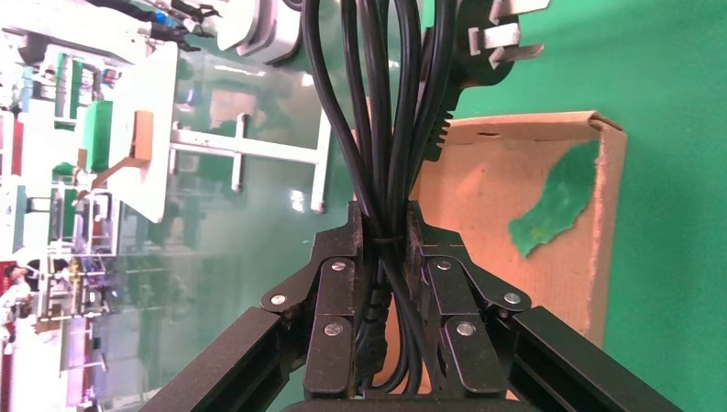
Depth to the box near (550,283), please. Give it in millimeters. Reply in plain English. Close to 295 millimeters.
Report the depth value at the green scrap near (553,207). Give it in millimeters. Reply in plain English. I'd estimate 294 millimeters.
Work out how far the spot at pixel (677,388) is from the camera's viewpoint. Give it in millimeters. Reply in plain English. About 239 millimeters.
The spot at pixel (516,263) or the spot at pixel (684,17): which one is nearer the camera? Reply in plain English. Going with the spot at pixel (684,17).
The spot at pixel (462,159) is how far from the camera, in millimeters? Reply in plain English. 353 millimeters from the camera.
i need the depth for the spot at pixel (464,154)
Give it in millimeters. Reply in plain English. Close to 351 millimeters.
